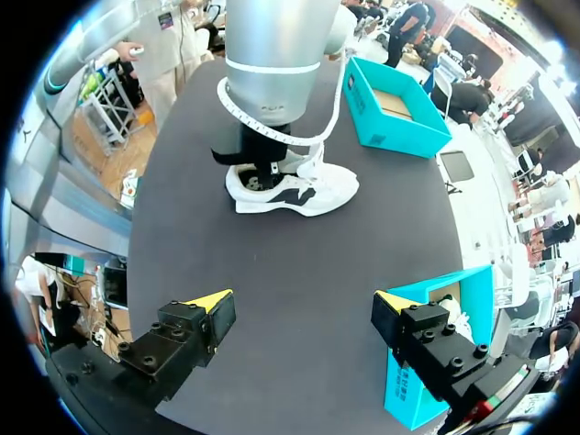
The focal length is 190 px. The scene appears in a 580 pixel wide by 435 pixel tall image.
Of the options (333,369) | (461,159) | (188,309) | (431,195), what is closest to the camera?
(188,309)

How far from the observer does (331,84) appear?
0.623 metres

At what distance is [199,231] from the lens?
1.323 feet

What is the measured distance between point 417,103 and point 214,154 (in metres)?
0.772

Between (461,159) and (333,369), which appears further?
(461,159)

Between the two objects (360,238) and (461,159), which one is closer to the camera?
(360,238)

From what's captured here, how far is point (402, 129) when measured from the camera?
43.2 centimetres

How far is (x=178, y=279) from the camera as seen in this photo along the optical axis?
36.4cm

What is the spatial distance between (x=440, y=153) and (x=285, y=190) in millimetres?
1505

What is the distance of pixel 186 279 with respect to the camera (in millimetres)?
366

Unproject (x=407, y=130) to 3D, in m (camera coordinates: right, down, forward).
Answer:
(0.323, -0.250, 0.432)

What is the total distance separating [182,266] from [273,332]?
0.243 metres

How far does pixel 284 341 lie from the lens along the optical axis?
34.2 centimetres

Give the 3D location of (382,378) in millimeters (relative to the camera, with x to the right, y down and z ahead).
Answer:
(221, 401, 313)

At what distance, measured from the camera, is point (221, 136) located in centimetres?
26.0

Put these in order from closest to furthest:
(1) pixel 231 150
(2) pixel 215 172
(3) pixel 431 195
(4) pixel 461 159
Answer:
(1) pixel 231 150 → (2) pixel 215 172 → (3) pixel 431 195 → (4) pixel 461 159

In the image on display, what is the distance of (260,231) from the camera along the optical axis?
0.415m

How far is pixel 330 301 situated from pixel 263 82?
398 mm

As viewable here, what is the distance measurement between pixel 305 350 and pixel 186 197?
1.453 feet

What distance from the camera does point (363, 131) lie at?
0.497 m

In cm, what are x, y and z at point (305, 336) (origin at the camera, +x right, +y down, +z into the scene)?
(2.8, 24.8, 34.9)

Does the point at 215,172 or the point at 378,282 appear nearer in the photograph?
the point at 378,282

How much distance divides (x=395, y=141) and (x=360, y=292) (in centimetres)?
44.0
